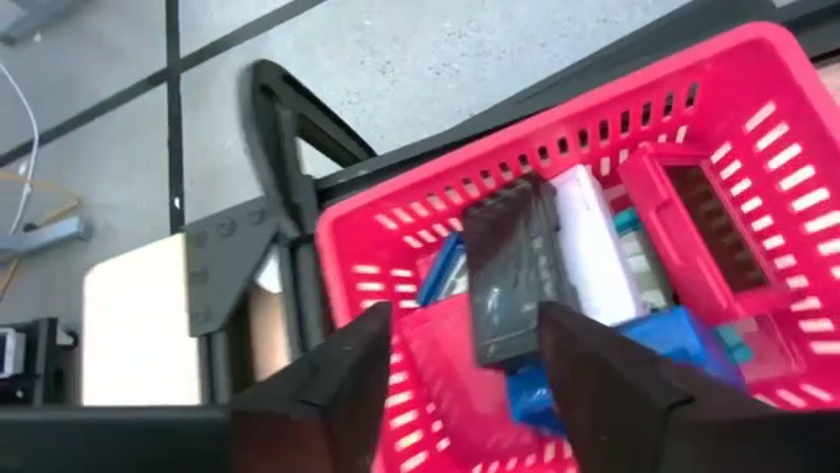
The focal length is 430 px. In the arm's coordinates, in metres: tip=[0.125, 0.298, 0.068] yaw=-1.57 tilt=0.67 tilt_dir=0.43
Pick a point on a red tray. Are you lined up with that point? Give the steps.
Red tray: pixel (525, 132)
Where the gripper would land, going straight down: (481, 322)
Offset right in the image ≈ 0.018 m
Offset up in the image ≈ 0.055 m
Image right, in the arm's axes = (cos(yaw), sin(yaw)) = (cos(-1.57), sin(-1.57)) = (0.001, -1.000)
Image up, in the arm's axes = (-sin(yaw), cos(yaw)) = (1.000, 0.001)
Move = offset right × image right + offset up × image up = 0.018 × (0.001, -1.000) + 0.055 × (1.000, 0.001) = (0.055, -0.018) m
Target = tip + move = (0.125, 0.298) + (0.055, -0.018) = (0.180, 0.280) m
Distance to move = √(0.055² + (-0.018)²) = 0.058 m
Lined up (within 0.02 m)? 0.058 ≥ 0.02, so no
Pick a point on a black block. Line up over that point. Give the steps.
Black block: pixel (515, 268)
Where the gripper would land, going straight down: (481, 322)
Offset right in the image ≈ 0.011 m
Offset up in the image ≈ 0.016 m
Image right, in the arm's axes = (cos(yaw), sin(yaw)) = (cos(-1.57), sin(-1.57)) = (0.001, -1.000)
Image up, in the arm's axes = (-sin(yaw), cos(yaw)) = (1.000, 0.001)
Move = offset right × image right + offset up × image up = 0.011 × (0.001, -1.000) + 0.016 × (1.000, 0.001) = (0.016, -0.011) m
Target = tip + move = (0.125, 0.298) + (0.016, -0.011) = (0.141, 0.287) m
Distance to move = √(0.016² + (-0.011)²) = 0.019 m
Lined up before the move (within 0.02 m)? 0.019 < 0.02, so yes
